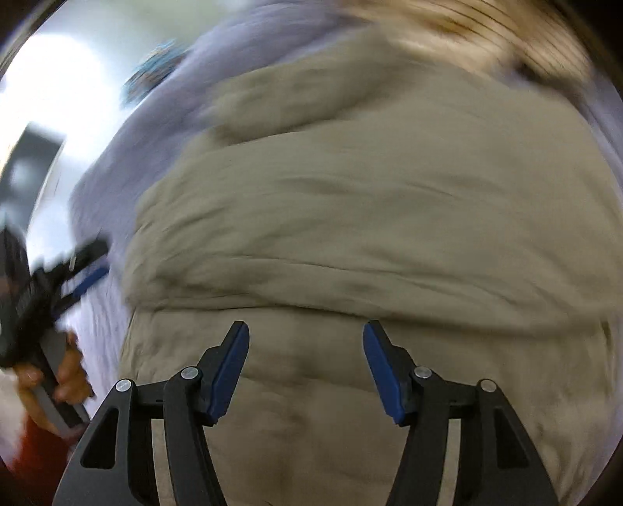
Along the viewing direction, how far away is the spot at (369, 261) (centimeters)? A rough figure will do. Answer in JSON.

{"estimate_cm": 14}

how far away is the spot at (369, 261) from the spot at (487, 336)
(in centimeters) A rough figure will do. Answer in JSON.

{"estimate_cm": 9}

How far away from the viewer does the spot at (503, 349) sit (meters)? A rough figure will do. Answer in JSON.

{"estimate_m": 0.09}

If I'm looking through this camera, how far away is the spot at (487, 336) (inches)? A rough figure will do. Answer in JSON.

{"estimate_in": 4}

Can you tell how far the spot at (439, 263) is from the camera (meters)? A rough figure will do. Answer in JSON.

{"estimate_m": 0.13}

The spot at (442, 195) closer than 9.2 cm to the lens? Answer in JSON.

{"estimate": false}

